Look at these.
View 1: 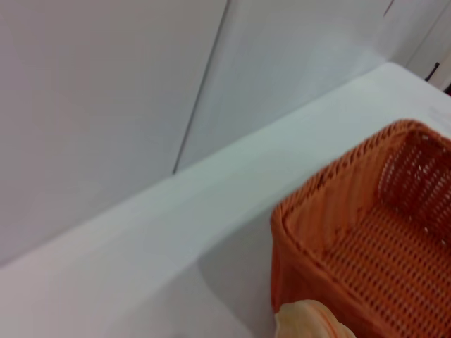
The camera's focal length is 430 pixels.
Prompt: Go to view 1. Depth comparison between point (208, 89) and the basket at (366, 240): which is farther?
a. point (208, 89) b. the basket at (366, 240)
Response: b

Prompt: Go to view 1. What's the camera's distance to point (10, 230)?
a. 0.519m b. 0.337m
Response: b

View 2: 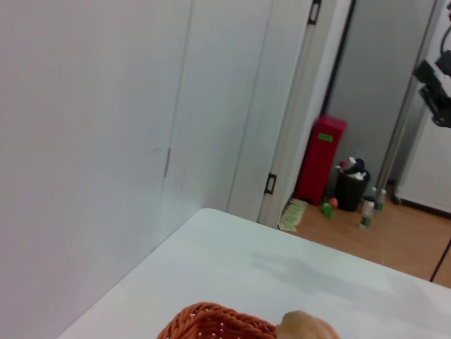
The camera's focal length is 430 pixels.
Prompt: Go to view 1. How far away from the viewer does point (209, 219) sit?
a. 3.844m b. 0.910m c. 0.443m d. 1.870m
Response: c

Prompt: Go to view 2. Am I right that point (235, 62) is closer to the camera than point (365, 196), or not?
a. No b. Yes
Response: b

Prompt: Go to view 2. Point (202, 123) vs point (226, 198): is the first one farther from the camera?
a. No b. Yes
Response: a

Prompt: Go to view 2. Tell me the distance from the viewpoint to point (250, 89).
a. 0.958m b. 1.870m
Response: a

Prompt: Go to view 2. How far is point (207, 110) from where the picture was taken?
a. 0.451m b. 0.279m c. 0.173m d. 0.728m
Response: d

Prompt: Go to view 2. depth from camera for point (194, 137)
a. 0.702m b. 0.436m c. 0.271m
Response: a

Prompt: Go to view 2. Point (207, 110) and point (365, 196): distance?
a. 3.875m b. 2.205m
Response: b

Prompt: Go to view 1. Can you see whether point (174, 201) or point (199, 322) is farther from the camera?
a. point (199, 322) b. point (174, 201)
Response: b

